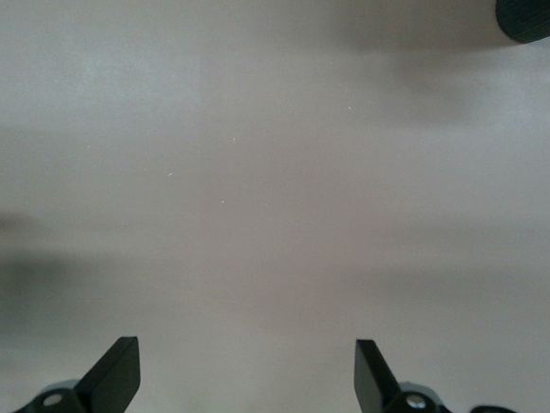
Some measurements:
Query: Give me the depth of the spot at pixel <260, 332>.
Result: It's about 608 millimeters away.
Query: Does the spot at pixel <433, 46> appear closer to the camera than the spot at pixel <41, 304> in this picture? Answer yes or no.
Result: Yes
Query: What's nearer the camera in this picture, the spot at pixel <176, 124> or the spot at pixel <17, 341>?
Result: The spot at pixel <176, 124> is closer.
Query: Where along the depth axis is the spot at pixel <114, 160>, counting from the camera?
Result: That's 561 millimeters.
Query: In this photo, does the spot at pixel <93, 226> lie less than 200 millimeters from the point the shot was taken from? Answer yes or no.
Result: No
